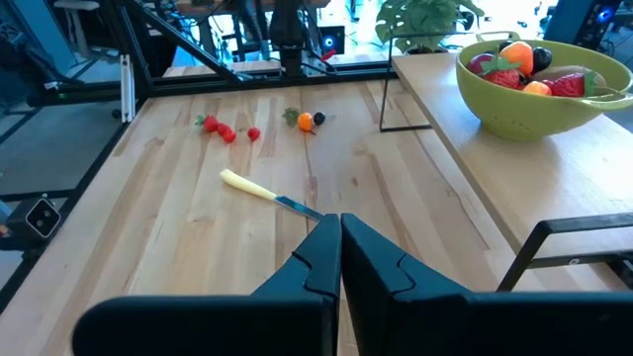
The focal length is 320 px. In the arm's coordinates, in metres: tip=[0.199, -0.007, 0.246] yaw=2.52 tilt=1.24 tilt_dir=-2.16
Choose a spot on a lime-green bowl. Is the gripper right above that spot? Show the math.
Lime-green bowl: at (523, 90)
Spot straight below the gripper: below the image
Error right in the image ≈ 0.174 m
Error up in the image ≈ 0.201 m
Image right, in the arm's axes = (cos(yaw), sin(yaw)) = (cos(2.52), sin(2.52)) = (-0.813, 0.582)
Image up, in the arm's axes = (-sin(yaw), cos(yaw)) = (-0.582, -0.813)
Move = error right × image right + error up × image up = 0.174 × (-0.813, 0.582) + 0.201 × (-0.582, -0.813) = (-0.258, -0.062) m
Target = tip + move = (0.199, -0.007) + (-0.258, -0.062) = (-0.059, -0.069) m
Distance to move = √((-0.258)² + (-0.062)²) = 0.265 m
Lined up (within 0.02 m)? 0.265 ≥ 0.02, so no
